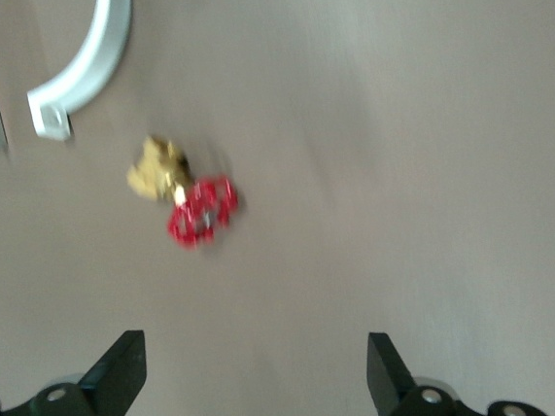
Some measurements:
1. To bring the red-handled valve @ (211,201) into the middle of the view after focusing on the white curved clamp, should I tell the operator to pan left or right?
right
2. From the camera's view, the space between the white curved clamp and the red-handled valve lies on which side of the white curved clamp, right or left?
right
